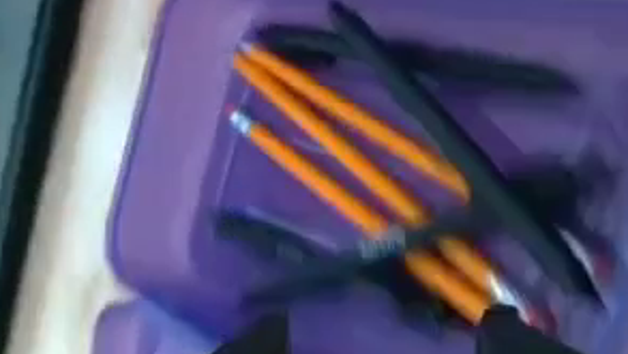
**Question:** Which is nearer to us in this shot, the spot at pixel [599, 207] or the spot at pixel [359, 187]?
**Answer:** spot at pixel [599, 207]

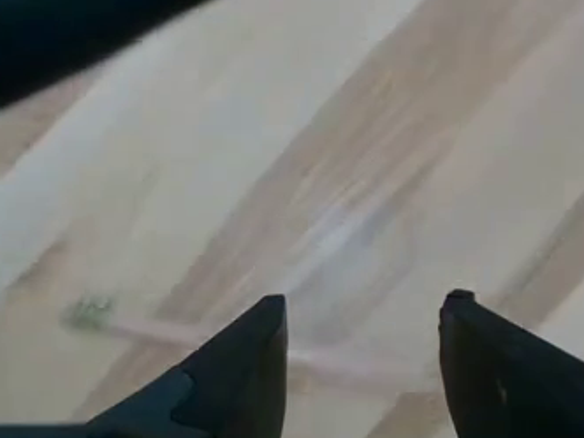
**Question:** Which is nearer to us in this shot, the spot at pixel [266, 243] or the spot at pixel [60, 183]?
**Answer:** spot at pixel [266, 243]

